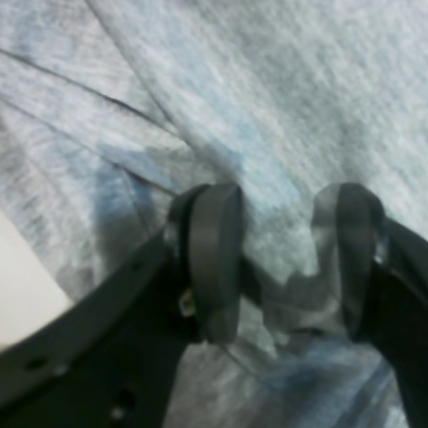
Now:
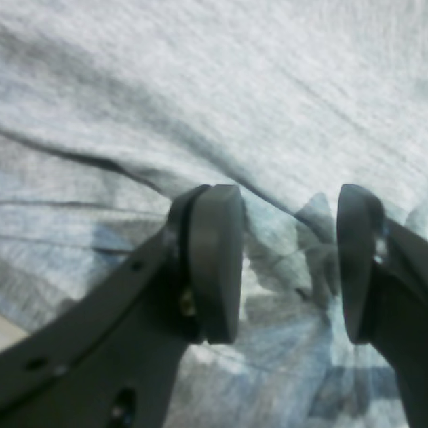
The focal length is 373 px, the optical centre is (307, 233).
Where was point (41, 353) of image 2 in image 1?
on the gripper
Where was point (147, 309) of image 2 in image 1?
on the gripper
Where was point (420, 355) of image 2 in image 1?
on the gripper
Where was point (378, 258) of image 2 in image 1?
on the gripper
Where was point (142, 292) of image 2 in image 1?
on the gripper
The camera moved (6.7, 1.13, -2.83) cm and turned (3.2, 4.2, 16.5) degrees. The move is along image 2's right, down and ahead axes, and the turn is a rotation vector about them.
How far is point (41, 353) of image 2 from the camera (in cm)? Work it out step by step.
In image 1: it moves with the camera, so can't triangulate
Depth by eye ≈ 5.7 cm
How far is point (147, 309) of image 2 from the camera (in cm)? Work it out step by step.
In image 1: it moves with the camera, so can't triangulate
Depth by eye ≈ 7.5 cm
